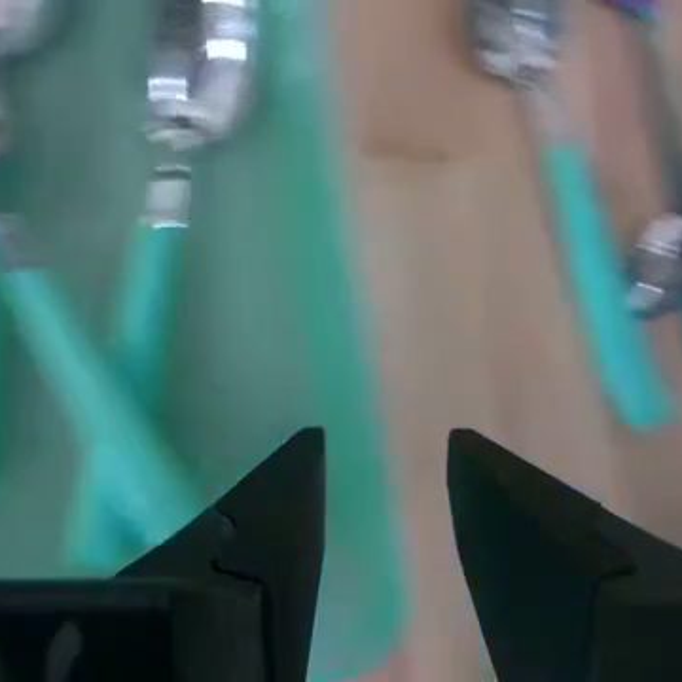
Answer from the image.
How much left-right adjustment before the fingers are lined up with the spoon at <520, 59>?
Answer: right 56 mm
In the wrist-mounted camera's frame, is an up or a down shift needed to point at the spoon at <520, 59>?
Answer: up
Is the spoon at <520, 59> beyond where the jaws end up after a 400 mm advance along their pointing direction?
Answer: nope
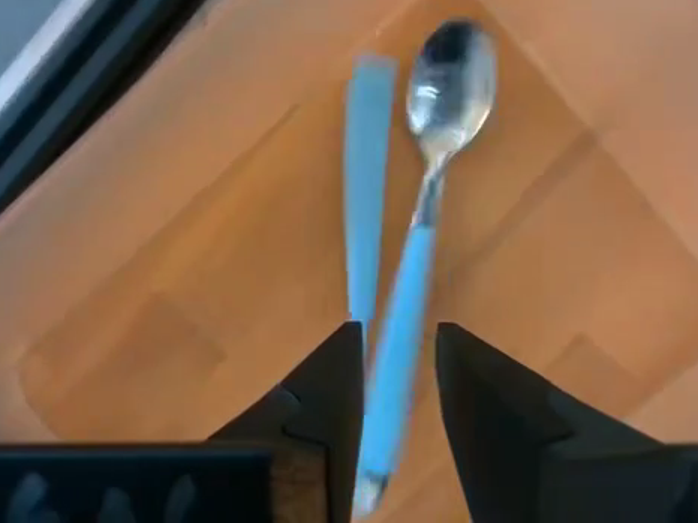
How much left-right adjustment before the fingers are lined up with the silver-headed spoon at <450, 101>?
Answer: right 21 mm
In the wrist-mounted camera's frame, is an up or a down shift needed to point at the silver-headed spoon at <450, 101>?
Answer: up
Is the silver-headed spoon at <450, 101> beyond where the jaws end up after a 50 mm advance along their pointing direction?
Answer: yep
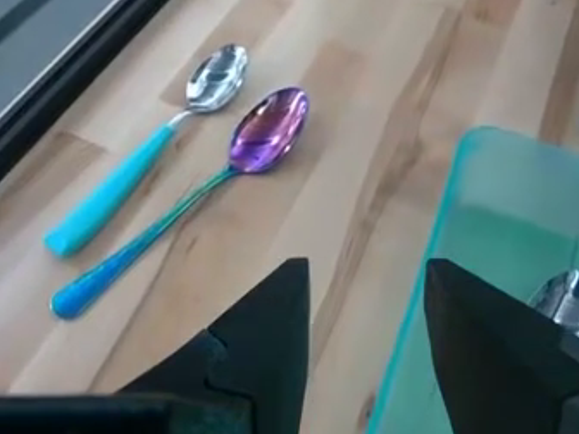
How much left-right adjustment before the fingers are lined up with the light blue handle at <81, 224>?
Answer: left 155 mm
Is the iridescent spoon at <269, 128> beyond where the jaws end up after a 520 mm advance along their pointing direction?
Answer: nope
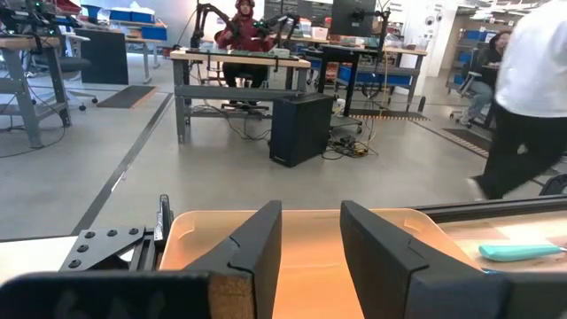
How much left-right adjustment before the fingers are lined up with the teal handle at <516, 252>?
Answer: right 268 mm
